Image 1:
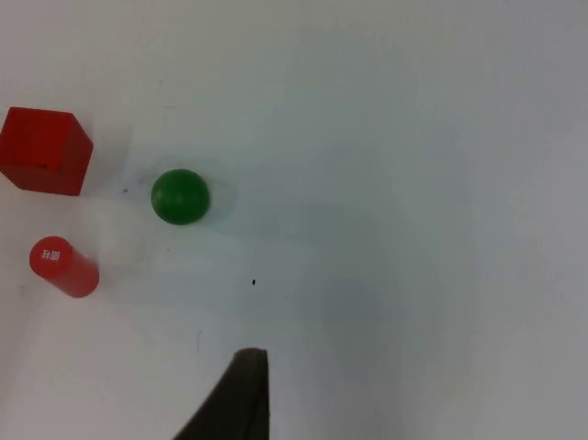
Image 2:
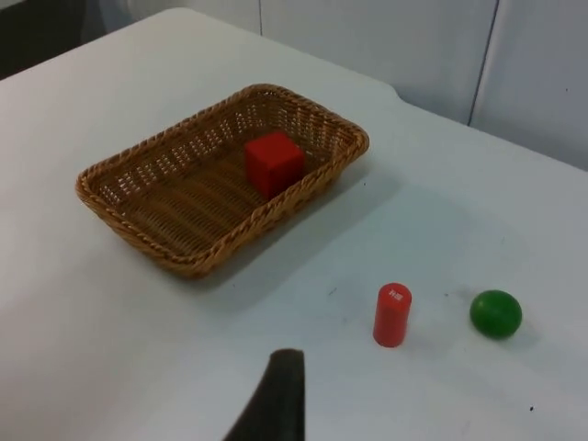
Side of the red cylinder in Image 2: right.
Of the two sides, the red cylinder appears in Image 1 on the left.
